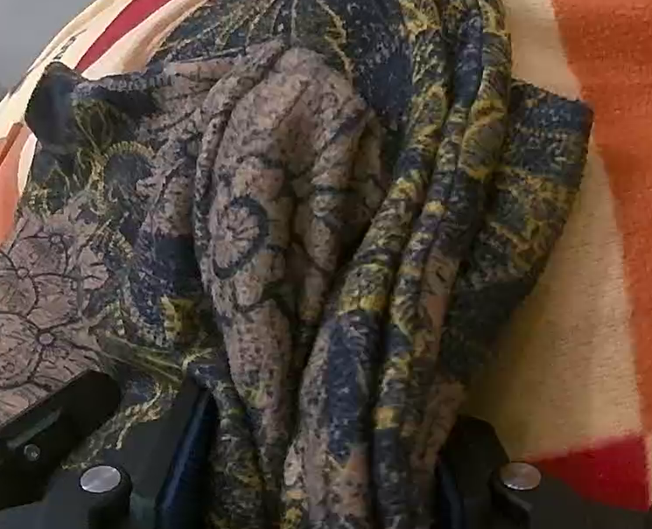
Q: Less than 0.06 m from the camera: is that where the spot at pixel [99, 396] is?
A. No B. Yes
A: A
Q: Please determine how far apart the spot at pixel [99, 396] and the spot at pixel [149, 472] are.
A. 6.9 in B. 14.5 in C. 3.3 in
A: C
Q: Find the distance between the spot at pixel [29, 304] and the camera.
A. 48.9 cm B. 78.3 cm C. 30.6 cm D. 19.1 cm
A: D
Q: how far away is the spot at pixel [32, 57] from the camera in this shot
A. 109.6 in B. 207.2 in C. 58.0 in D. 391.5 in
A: C
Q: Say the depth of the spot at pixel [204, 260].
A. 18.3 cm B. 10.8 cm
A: B
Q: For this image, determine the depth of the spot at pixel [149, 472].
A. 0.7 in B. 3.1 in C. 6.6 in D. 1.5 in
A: B
